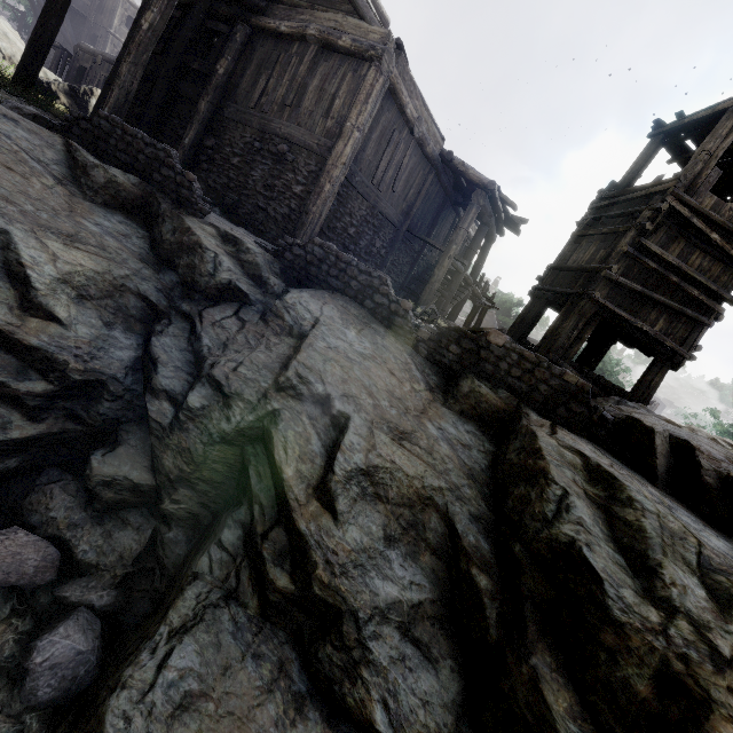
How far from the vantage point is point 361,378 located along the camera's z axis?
5477 millimetres

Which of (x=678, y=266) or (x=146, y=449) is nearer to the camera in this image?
(x=146, y=449)

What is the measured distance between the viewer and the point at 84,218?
19.0 ft

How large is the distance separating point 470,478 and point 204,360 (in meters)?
4.26

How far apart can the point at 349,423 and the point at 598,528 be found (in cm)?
298

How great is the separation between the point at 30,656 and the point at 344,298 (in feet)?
19.9

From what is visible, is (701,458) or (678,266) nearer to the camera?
(701,458)

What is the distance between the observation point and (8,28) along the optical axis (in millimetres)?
15102

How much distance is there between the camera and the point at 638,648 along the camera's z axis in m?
3.10

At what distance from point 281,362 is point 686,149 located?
15.2 metres

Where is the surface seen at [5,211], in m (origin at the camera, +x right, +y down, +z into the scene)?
(-4.69, -2.01, 4.76)

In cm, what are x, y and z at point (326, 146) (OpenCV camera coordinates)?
(-99, -552, 917)

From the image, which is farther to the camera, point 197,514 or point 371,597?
point 197,514

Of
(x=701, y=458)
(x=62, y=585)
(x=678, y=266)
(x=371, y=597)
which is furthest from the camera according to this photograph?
(x=678, y=266)

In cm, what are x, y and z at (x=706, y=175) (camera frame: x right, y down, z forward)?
(919, -516, 992)

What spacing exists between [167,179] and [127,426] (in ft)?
15.4

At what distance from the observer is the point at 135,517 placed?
5.18m

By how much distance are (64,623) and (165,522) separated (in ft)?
4.57

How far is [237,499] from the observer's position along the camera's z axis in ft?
16.6

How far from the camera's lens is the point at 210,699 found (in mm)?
3354

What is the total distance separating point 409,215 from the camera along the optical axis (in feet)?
44.7

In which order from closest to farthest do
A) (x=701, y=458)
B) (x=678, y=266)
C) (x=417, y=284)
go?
(x=701, y=458), (x=678, y=266), (x=417, y=284)

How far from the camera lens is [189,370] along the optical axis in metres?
5.72
